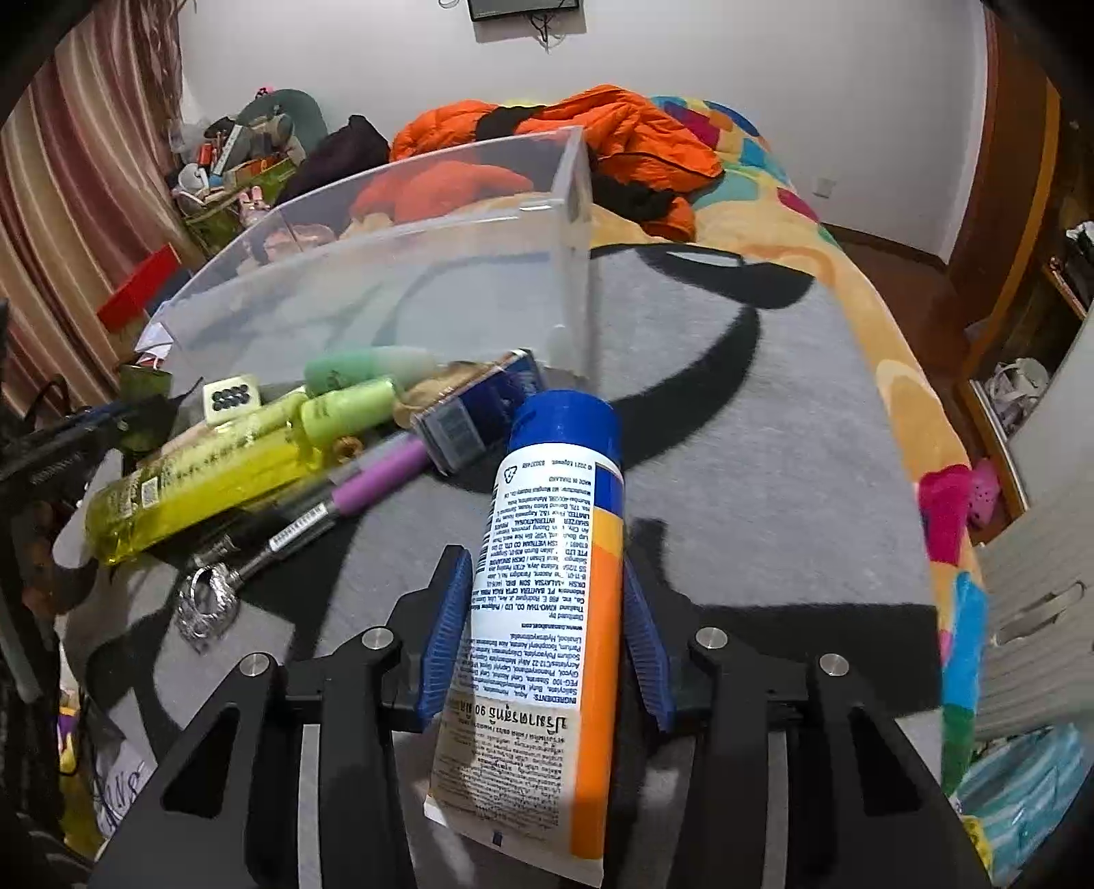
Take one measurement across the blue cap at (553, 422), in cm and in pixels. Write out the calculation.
Real span ≈ 3.2 cm
Edge pixels: (514, 417), (619, 431)
Span in the image = sqrt((619 - 514)^2 + (431 - 417)^2) = 106 px
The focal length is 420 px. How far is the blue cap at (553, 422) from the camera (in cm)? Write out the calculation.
Depth = focal length * real span / span in the image = 420 * 3.2 / 106 = 12.7 cm
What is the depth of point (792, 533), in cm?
12.6
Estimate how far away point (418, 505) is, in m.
0.155
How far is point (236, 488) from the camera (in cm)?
15.6
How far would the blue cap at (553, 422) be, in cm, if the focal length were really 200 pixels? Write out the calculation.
Depth = focal length * real span / span in the image = 200 * 3.2 / 106 = 6.0 cm
